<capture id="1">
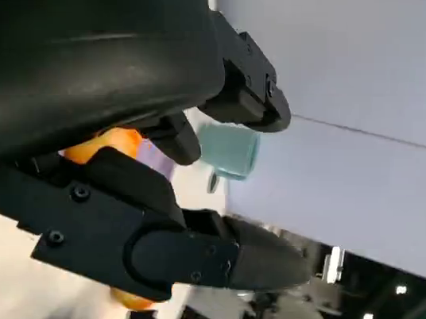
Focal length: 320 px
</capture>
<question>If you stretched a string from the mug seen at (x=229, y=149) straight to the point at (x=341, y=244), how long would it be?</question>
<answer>41.2 cm</answer>
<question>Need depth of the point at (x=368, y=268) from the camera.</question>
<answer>288.4 cm from the camera.</answer>
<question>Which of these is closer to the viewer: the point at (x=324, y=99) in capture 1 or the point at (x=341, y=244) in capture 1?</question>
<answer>The point at (x=324, y=99) in capture 1 is closer to the camera.</answer>
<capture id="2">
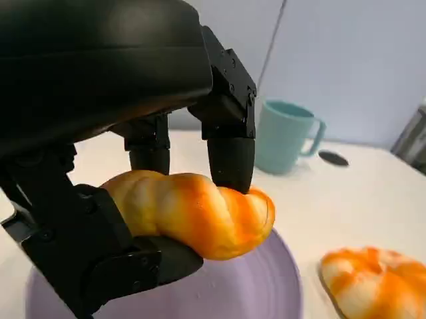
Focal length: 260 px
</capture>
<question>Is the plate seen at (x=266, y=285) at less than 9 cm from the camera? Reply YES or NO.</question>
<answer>NO</answer>
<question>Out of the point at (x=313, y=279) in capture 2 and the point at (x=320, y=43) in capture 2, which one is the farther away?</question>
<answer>the point at (x=320, y=43) in capture 2</answer>
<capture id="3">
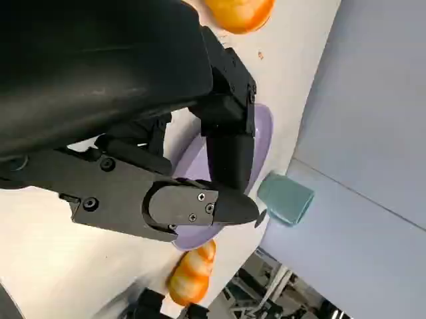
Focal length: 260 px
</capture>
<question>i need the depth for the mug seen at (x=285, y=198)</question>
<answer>Approximately 50.1 cm.</answer>
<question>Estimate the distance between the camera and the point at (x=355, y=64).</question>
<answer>44.8 cm or so.</answer>
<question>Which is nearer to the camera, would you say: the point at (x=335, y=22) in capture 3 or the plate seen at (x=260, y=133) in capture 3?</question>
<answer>The plate seen at (x=260, y=133) in capture 3 is nearer.</answer>
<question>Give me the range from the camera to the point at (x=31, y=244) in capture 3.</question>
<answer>The point at (x=31, y=244) in capture 3 sits about 17.8 cm away.</answer>
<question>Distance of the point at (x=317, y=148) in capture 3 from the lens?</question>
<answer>56.4 cm, roughly.</answer>
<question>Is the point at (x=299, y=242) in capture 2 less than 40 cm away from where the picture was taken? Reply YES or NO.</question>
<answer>YES</answer>
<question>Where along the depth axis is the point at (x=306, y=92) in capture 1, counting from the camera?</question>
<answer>The depth is 52.5 cm.</answer>
